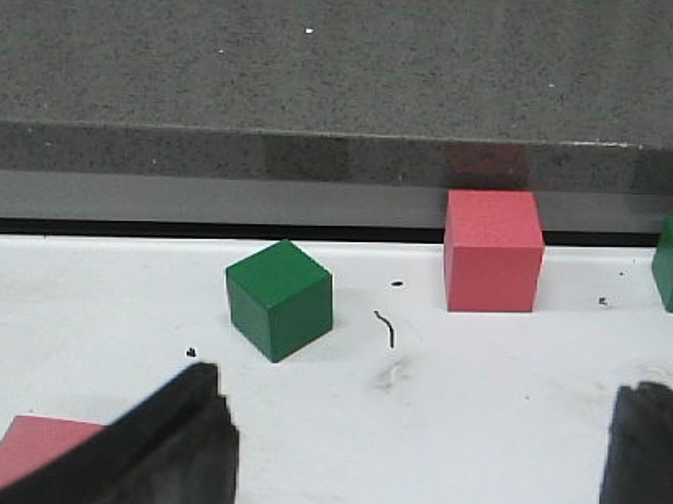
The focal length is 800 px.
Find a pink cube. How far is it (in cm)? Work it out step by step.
Position in the image: (495, 241)
Edges: (493, 192), (493, 310)
Size in the image = 310 - 192 = 118 px
Actual size ≈ 8.0 cm
Depth = focal length × actual size / size in the image = 800 × 8.0 / 118 = 54.2 cm
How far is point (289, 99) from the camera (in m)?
0.566
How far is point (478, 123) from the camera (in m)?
0.557
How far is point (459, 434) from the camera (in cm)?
47.2
